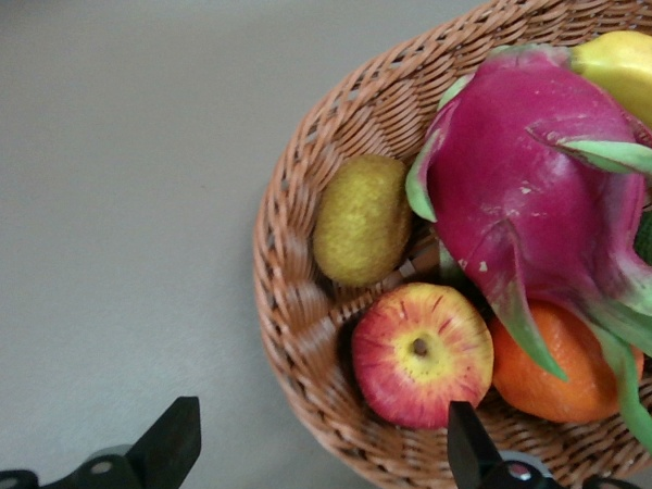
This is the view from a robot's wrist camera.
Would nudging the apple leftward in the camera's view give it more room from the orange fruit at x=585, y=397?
Yes
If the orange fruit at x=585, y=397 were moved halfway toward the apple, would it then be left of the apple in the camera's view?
No
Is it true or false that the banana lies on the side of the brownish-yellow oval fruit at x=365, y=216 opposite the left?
True
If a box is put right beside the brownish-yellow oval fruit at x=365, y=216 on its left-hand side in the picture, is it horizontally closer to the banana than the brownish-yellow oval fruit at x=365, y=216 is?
No
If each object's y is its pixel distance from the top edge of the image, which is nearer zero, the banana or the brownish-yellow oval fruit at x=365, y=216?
The banana
